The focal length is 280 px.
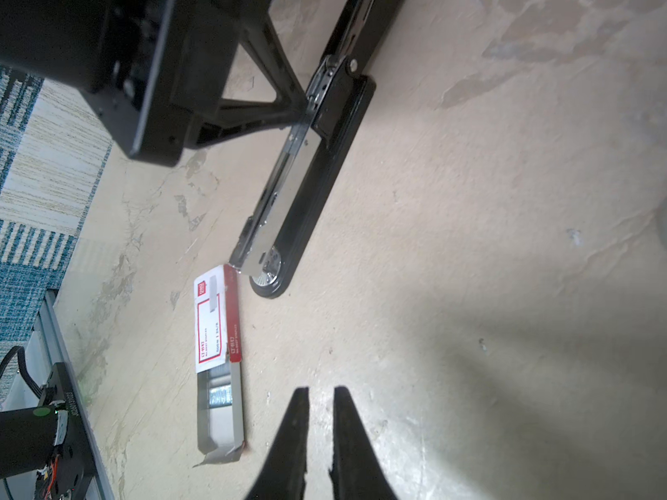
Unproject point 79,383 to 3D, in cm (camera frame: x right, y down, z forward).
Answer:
(-32.6, 16.0, 34.7)

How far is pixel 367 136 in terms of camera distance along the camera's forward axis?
179 millimetres

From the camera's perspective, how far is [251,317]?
7.94 inches

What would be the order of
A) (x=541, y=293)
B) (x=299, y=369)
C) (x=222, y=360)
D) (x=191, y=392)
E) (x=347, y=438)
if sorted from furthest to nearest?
(x=191, y=392) > (x=222, y=360) > (x=299, y=369) > (x=541, y=293) > (x=347, y=438)

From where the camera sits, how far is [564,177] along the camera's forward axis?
0.393 feet

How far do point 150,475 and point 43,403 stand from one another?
0.265 metres

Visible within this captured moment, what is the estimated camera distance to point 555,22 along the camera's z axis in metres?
0.133

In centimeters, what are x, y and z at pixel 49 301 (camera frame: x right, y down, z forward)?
(-52.5, 8.9, 49.6)

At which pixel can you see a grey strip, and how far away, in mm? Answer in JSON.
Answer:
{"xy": [220, 396], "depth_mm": 193}

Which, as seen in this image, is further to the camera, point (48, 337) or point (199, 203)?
point (48, 337)

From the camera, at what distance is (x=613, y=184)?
11.1 cm

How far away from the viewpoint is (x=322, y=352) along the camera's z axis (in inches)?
6.47

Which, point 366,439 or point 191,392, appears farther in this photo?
point 191,392

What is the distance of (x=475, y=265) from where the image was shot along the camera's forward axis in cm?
13.1

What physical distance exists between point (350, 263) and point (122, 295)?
0.314 m

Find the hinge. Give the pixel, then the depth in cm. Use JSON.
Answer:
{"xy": [352, 66], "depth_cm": 16.9}

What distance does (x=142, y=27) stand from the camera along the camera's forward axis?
7.6cm

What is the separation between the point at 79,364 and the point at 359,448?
1.505ft

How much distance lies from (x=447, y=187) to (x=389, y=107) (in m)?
0.064
